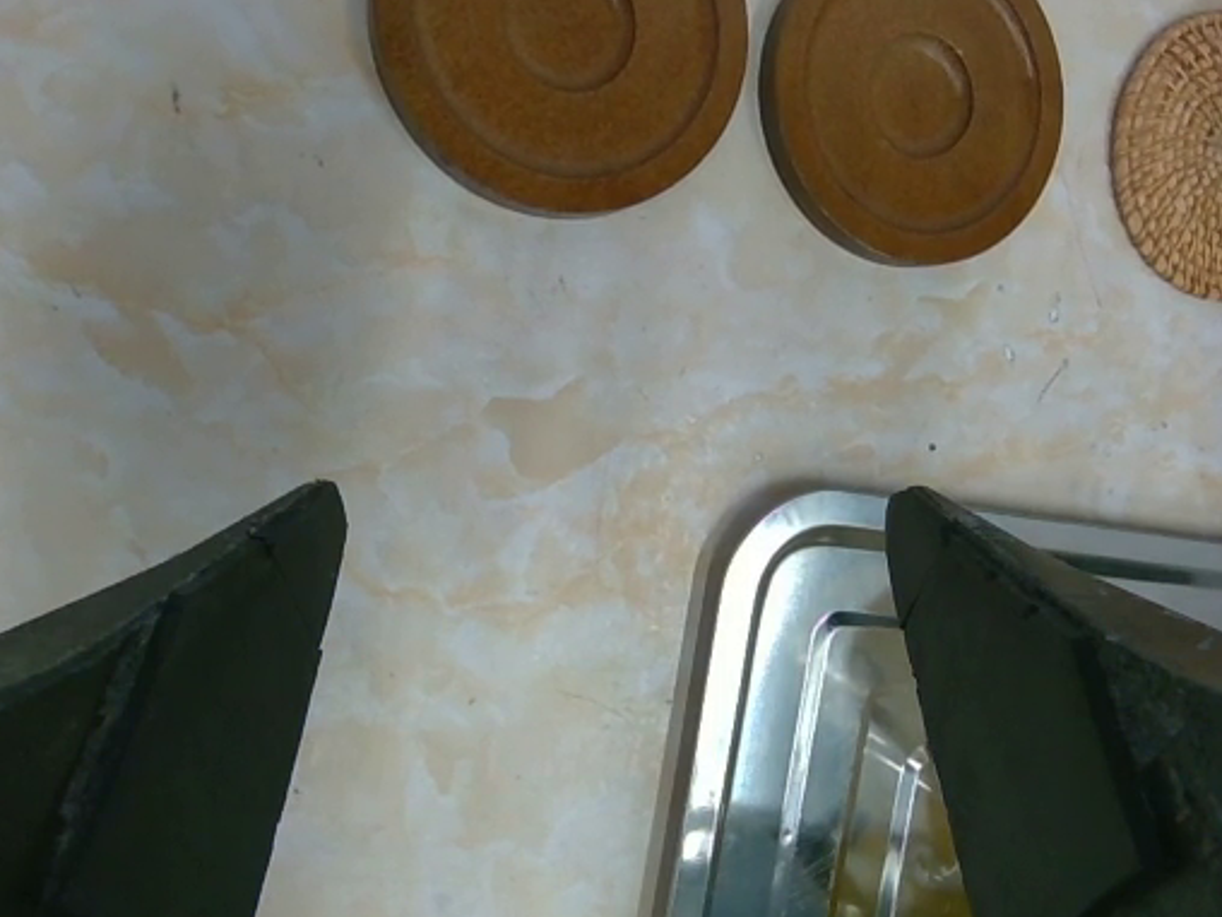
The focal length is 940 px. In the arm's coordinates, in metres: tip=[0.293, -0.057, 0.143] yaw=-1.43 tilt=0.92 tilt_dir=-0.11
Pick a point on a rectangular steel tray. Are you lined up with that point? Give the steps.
Rectangular steel tray: pixel (802, 853)
Spot straight below the gripper: (487, 462)
Offset right in the picture ≈ 0.105 m
Offset up in the picture ≈ -0.133 m
Picture right, in the arm's axes = (cos(yaw), sin(yaw)) = (cos(-1.43), sin(-1.43)) = (0.140, -0.990)
Picture up, in the arm's axes = (-sin(yaw), cos(yaw)) = (0.990, 0.140)
Move = offset right * picture right + offset up * picture up = 0.105 * (0.140, -0.990) + (-0.133) * (0.990, 0.140) = (-0.117, -0.123) m
New position = tip + move = (0.293, -0.057) + (-0.117, -0.123) = (0.176, -0.180) m
Length of the move = sqrt((-0.117)^2 + (-0.123)^2) = 0.170 m
Lined up (within 0.02 m)? 0.170 >= 0.02, so no
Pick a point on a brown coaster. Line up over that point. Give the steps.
Brown coaster: pixel (561, 6)
Spot straight below the gripper: (487, 462)
Offset right in the picture ≈ 0.019 m
Offset up in the picture ≈ 0.130 m
Picture right, in the arm's axes = (cos(yaw), sin(yaw)) = (cos(-1.43), sin(-1.43)) = (0.140, -0.990)
Picture up, in the arm's axes = (-sin(yaw), cos(yaw)) = (0.990, 0.140)
Move = offset right * picture right + offset up * picture up = 0.019 * (0.140, -0.990) + 0.130 * (0.990, 0.140) = (0.131, -0.001) m
New position = tip + move = (0.293, -0.057) + (0.131, -0.001) = (0.424, -0.058) m
Length of the move = sqrt(0.131^2 + (-0.001)^2) = 0.131 m
Lined up to begin with (within 0.02 m)? 0.131 >= 0.02, so no
